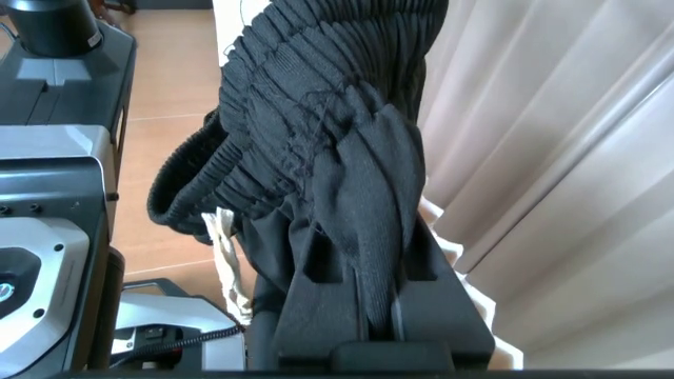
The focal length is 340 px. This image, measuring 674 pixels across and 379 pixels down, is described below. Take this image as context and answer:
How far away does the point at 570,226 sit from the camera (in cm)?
91.7

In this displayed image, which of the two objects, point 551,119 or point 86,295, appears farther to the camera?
point 551,119

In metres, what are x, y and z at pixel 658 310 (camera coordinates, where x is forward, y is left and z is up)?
(0.738, -0.718, -0.263)

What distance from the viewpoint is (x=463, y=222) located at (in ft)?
4.468

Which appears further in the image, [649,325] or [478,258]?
[478,258]

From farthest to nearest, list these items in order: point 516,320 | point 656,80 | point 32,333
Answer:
point 516,320 → point 656,80 → point 32,333

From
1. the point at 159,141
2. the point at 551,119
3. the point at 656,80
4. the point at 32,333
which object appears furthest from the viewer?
the point at 159,141

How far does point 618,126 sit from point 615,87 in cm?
9.1

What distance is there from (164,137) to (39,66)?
1.140 m

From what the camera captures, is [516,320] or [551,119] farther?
[516,320]

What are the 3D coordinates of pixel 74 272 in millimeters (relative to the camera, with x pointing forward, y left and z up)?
(321, 251, -78)

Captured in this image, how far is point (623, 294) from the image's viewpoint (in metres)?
0.821

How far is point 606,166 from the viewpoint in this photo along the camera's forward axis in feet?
2.543

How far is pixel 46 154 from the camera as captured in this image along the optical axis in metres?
0.357

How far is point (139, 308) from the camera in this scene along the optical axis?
2.803 feet

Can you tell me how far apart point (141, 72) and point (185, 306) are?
4.630ft

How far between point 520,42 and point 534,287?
75.6 centimetres

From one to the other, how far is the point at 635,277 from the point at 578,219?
6.97 inches

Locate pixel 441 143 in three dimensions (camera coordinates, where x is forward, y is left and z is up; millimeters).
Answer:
(1473, -466, 207)

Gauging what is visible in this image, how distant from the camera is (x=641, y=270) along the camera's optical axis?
759 millimetres

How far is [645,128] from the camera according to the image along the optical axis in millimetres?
688

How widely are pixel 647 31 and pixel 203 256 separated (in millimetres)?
1349

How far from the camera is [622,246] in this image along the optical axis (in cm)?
76.4
